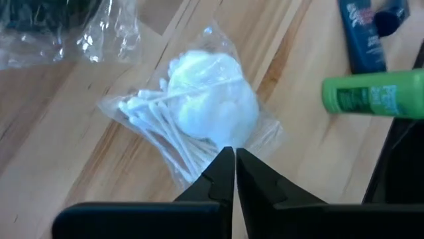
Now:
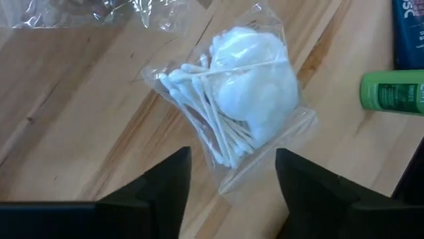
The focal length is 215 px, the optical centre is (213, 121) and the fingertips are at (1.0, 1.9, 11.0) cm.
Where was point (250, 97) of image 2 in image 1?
[209, 116]
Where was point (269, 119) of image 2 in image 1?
[232, 134]
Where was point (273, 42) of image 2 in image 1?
[227, 62]
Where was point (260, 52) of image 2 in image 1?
[215, 73]
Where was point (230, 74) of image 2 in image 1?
[188, 96]
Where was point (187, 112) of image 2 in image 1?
[149, 137]
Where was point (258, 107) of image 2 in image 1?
[219, 124]
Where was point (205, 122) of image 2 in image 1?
[169, 144]
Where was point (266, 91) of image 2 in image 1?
[225, 108]
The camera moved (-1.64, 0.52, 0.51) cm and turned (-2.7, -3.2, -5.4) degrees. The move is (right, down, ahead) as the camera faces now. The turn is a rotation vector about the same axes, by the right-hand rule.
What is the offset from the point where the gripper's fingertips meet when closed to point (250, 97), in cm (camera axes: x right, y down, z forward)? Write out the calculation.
Match in image 1: (209, 116)
Lens distortion: small
With the camera's turn undone = (209, 116) rotated by (2.7, 3.2, 5.4) degrees = (222, 106)
Shift in x = 222 - 250 = -28 px
Pixels from centre = 222 - 213 = 9 px
Depth = (focal length * move right - pixels from centre * move ahead) / shift = (215 * (-1.64) - 9 * 0.51) / (-28) = (-352.6 - 4.59) / (-28) = -357.19 / (-28) = 12.8 cm
Right of the camera = (x - centre x) * depth / focal length = (250 - 213) * 12.8 / 215 = 2.2 cm
Down from the camera = (y - centre y) * depth / focal length = (97 - 121) * 12.8 / 215 = -1.4 cm
From the fingertips = (right, down, depth) - fingertips = (2.2, -1.4, 12.8) - (1.0, 1.9, 11.0) = (1.2, -3.3, 1.8) cm
Between the fingers? no
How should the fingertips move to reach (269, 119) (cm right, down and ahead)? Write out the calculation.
Match in image 1: (232, 134)
Lens distortion: small
With the camera's turn undone = (232, 134) rotated by (2.7, 3.2, 5.4) degrees = (243, 126)
Shift in x = 243 - 269 = -26 px
Pixels from centre = 243 - 213 = 30 px
Depth = (focal length * move right - pixels from centre * move ahead) / shift = (215 * (-1.64) - 30 * 0.51) / (-26) = (-352.6 - 15.3) / (-26) = -367.9 / (-26) = 14.1 cm
Right of the camera = (x - centre x) * depth / focal length = (269 - 213) * 14.1 / 215 = 3.7 cm
Down from the camera = (y - centre y) * depth / focal length = (119 - 121) * 14.1 / 215 = -0.1 cm
From the fingertips = (right, down, depth) - fingertips = (3.7, -0.1, 14.1) - (1.0, 1.9, 11.0) = (2.7, -2.0, 3.1) cm
Between the fingers? no
